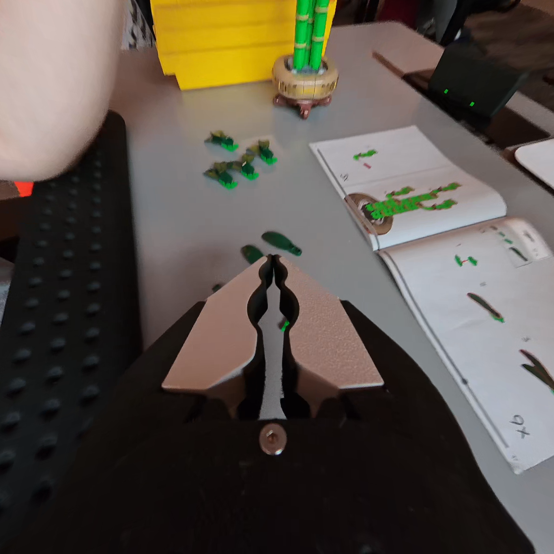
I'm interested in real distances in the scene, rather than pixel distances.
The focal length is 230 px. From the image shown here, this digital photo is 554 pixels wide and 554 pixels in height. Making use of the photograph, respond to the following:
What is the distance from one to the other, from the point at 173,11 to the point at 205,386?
486 mm

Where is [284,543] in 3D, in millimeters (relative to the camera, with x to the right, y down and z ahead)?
(1, 43, 38)

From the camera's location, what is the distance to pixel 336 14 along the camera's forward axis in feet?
9.19

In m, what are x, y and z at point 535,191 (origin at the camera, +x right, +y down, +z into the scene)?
(0.330, -0.109, 0.297)

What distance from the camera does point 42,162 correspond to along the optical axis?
0.24m

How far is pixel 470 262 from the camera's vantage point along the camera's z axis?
23.6 centimetres

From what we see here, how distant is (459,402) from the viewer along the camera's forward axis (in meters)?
0.18

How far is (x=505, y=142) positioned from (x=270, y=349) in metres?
0.46

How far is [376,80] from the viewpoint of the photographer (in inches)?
17.32

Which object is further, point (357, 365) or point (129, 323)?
point (129, 323)

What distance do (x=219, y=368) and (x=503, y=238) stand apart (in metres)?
0.32

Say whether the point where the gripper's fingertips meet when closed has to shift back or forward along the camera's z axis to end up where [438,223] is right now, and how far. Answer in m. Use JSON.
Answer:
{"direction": "forward", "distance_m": 0.106}

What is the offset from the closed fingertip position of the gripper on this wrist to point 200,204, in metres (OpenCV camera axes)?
(-0.090, -0.074, 0.124)

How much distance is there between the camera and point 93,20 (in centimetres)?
19.9

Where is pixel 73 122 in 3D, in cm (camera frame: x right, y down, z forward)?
(-20.2, -15.3, 23.0)

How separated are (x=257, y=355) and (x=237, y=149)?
33.2cm

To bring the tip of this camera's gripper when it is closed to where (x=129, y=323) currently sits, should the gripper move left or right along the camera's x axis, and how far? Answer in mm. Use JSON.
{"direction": "left", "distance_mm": 120}

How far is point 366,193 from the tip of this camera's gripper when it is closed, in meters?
0.20

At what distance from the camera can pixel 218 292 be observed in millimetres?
101

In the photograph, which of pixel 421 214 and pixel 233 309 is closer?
pixel 233 309

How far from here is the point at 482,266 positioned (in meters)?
0.23

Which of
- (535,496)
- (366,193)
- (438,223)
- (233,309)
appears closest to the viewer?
(233,309)

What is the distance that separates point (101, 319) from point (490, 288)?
0.35 metres

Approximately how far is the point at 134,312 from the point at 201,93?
40.6 centimetres

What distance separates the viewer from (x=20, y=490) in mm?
134

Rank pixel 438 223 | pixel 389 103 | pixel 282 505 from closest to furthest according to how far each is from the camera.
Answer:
pixel 282 505 < pixel 438 223 < pixel 389 103

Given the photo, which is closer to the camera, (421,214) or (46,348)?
(46,348)
